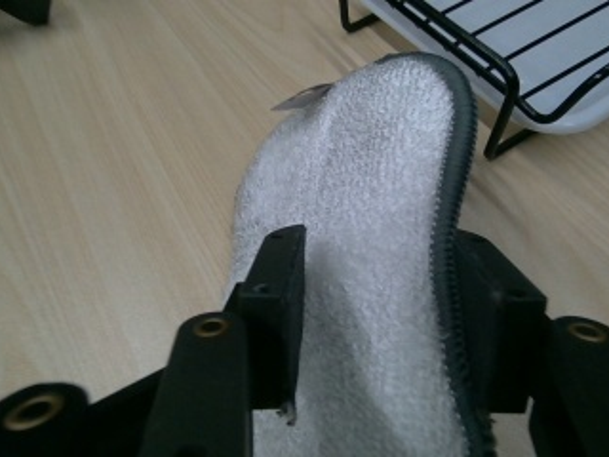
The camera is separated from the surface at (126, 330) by 154 millimetres.
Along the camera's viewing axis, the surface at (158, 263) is 166 millimetres out.
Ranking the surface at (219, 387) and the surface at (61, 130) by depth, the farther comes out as the surface at (61, 130).
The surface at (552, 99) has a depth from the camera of 148 millimetres.
